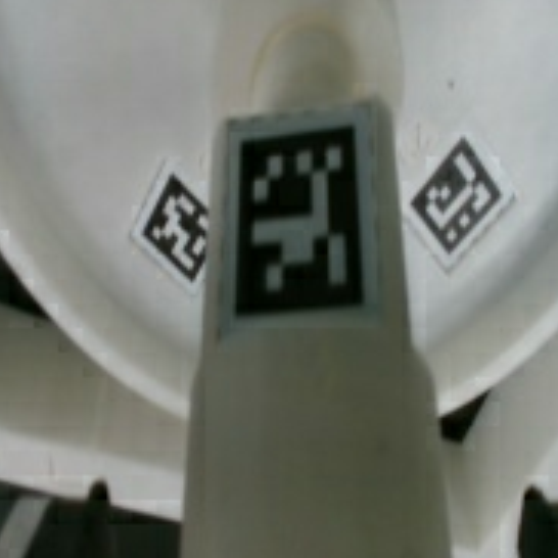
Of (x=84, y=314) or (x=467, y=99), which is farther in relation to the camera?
(x=84, y=314)

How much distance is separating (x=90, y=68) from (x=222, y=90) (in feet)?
0.161

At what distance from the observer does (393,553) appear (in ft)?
0.200

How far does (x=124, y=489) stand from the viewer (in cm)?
18.2

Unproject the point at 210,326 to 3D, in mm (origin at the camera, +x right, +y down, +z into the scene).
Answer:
(-11, 4, 77)

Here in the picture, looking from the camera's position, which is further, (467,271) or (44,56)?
(467,271)

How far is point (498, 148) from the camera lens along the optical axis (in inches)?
5.60

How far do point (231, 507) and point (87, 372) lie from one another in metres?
0.133

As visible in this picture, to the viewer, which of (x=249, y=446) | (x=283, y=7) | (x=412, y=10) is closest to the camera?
(x=249, y=446)

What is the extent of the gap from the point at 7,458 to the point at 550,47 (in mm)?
189

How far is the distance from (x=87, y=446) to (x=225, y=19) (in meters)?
0.111

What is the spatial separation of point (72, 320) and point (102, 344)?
0.43 inches

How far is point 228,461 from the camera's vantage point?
0.219ft

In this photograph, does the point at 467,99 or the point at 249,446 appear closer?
the point at 249,446

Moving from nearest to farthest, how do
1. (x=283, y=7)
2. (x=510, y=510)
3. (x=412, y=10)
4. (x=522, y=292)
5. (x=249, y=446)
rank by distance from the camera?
(x=249, y=446) < (x=283, y=7) < (x=412, y=10) < (x=522, y=292) < (x=510, y=510)

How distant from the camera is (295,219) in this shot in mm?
78

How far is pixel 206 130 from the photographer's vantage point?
0.142 m

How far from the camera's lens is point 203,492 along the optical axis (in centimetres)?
6.9

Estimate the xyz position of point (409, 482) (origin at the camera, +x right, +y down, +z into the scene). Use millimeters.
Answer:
(17, 15, 65)

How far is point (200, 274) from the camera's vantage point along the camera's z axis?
167mm

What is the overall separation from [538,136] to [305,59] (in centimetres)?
8.2

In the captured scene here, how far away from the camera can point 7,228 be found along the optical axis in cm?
14.2

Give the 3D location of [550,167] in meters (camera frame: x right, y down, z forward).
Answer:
(0.081, -0.019, 0.144)
